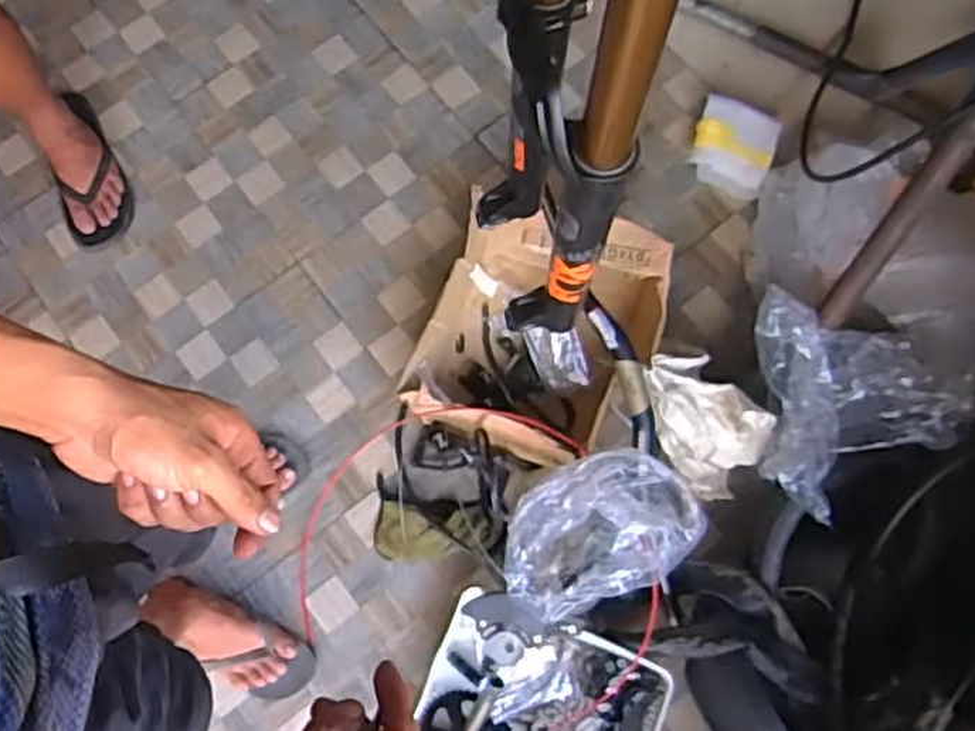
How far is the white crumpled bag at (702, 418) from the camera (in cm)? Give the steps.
Edges: (651, 359), (759, 460)
Real size ≈ 23.2 cm
Size in pixels = √((759 - 651)² + (460 - 359)²) = 148 px
Focal length ≈ 830 px
Depth = focal length × real size / size in pixels = 830 × 23.2 / 148 = 130.1 cm
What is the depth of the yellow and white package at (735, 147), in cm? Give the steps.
Edges: (751, 105), (716, 189)
Real size ≈ 16.0 cm
Size in pixels = √((751 - 716)² + (189 - 105)²) = 91 px
Depth = focal length × real size / size in pixels = 830 × 16.0 / 91 = 145.9 cm
